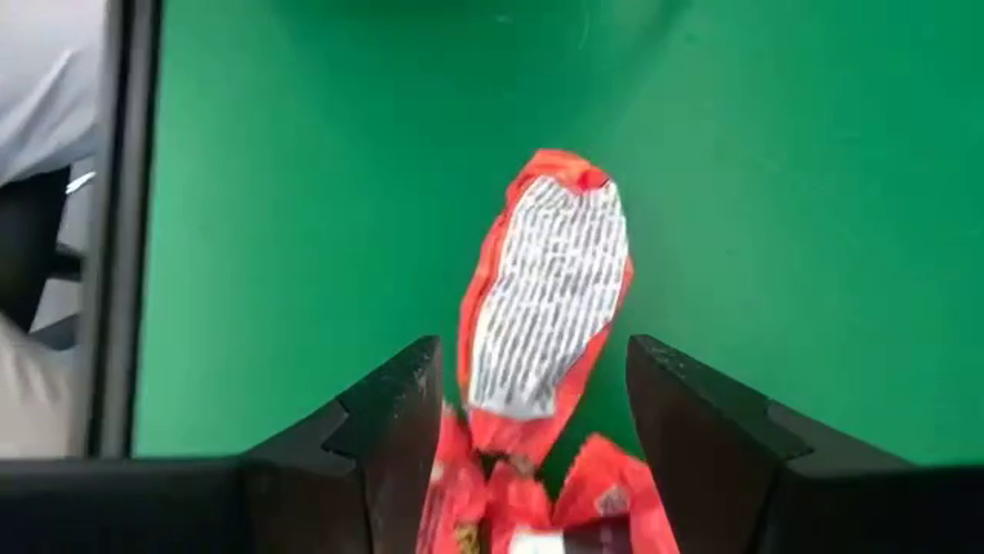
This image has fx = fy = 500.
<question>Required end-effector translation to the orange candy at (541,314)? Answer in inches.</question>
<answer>0.1 to the right, 0.1 up, 0.7 forward</answer>
